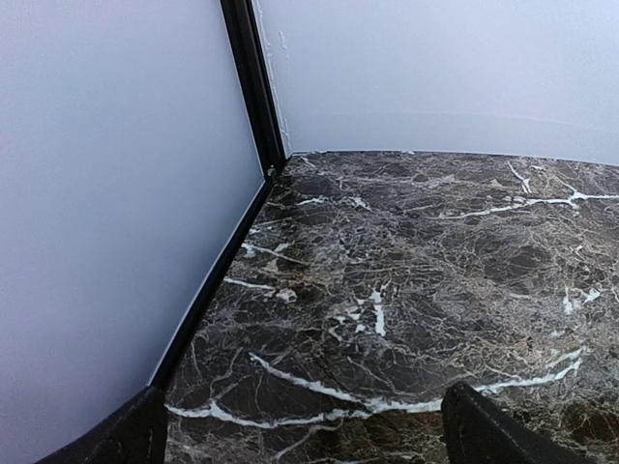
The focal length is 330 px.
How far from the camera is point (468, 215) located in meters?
0.29

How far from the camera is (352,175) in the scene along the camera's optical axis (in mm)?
374

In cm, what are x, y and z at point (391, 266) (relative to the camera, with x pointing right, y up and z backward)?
(7.1, -2.6, -25.6)

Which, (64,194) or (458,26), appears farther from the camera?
(458,26)

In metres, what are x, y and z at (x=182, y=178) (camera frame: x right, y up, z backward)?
(-0.114, 0.052, -0.301)

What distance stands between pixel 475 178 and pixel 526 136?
0.435ft

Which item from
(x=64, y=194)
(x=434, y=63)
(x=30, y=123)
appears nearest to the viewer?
(x=30, y=123)

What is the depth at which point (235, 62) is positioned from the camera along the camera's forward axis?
384 millimetres

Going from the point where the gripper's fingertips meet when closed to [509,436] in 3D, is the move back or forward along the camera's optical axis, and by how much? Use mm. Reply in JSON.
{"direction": "back", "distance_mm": 34}

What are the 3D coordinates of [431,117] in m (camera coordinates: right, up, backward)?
(0.169, 0.150, -0.392)

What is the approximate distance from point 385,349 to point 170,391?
0.484ft

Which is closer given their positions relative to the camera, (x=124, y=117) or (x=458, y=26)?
(x=124, y=117)

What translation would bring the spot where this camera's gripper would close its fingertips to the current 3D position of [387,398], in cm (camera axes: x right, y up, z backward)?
(4.8, -4.3, -8.2)

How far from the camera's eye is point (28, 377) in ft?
0.46

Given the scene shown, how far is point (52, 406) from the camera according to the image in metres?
0.15

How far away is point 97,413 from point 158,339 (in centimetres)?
8.8

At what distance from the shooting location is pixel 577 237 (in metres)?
0.23

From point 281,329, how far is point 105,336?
131 mm

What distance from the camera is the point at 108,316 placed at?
211 millimetres

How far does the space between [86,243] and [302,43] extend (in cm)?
34.0

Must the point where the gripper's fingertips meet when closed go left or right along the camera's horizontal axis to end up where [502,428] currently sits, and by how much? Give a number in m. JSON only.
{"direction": "right", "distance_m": 0.048}

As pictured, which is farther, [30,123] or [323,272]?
[323,272]

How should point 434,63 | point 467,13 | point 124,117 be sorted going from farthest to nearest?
point 434,63 → point 467,13 → point 124,117

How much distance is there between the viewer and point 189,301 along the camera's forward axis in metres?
0.31

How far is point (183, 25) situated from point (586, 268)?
43.7 cm

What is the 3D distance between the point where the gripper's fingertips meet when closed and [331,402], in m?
0.10

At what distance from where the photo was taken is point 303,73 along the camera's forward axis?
1.317ft
